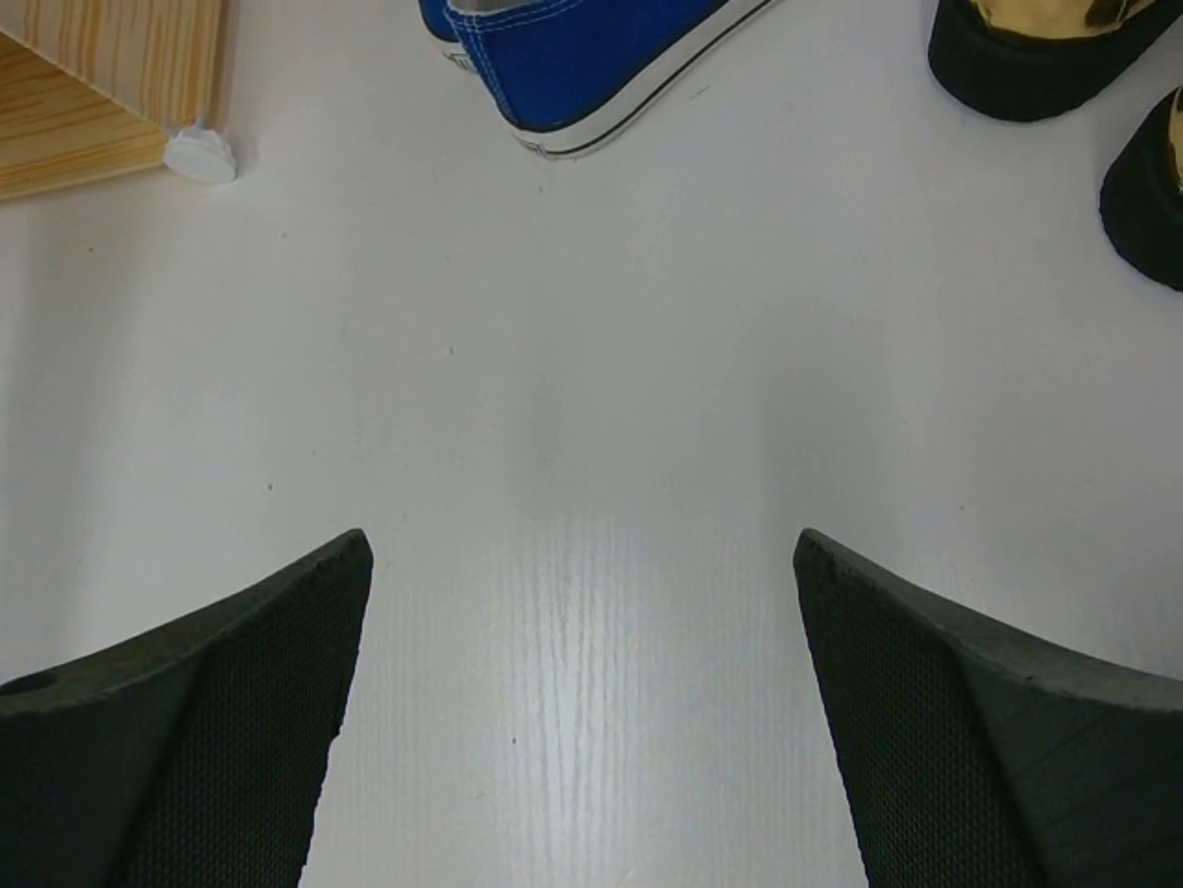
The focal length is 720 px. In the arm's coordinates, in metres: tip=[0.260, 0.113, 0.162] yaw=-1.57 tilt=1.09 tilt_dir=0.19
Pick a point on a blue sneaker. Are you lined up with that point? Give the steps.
Blue sneaker: at (573, 69)
Going straight down, the gripper lands at: (710, 565)
Gap right in the picture ≈ -0.041 m
Gap up in the picture ≈ 0.204 m
Picture right, in the arm's axes = (cos(yaw), sin(yaw)) = (cos(-1.57), sin(-1.57)) = (0.001, -1.000)
Picture up, in the arm's axes = (-sin(yaw), cos(yaw)) = (1.000, 0.001)
Move = gap right × picture right + gap up × picture up = -0.041 × (0.001, -1.000) + 0.204 × (1.000, 0.001) = (0.204, 0.041) m
Target = tip + move = (0.260, 0.113) + (0.204, 0.041) = (0.464, 0.154) m
Length of the move = √(0.204² + 0.041²) = 0.208 m
Lined up (within 0.02 m)? 0.208 ≥ 0.02, so no
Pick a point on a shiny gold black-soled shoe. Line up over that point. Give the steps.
Shiny gold black-soled shoe: at (1017, 60)
Going straight down, the gripper lands at: (710, 565)
Gap right in the picture ≈ 0.121 m
Gap up in the picture ≈ 0.171 m
Picture right, in the arm's axes = (cos(yaw), sin(yaw)) = (cos(-1.57), sin(-1.57)) = (0.001, -1.000)
Picture up, in the arm's axes = (-sin(yaw), cos(yaw)) = (1.000, 0.001)
Move = gap right × picture right + gap up × picture up = 0.121 × (0.001, -1.000) + 0.171 × (1.000, 0.001) = (0.171, -0.121) m
Target = tip + move = (0.260, 0.113) + (0.171, -0.121) = (0.431, -0.008) m
Length of the move = √(0.171² + (-0.121)²) = 0.209 m
Lined up to begin with (within 0.02 m)? 0.209 ≥ 0.02, so no
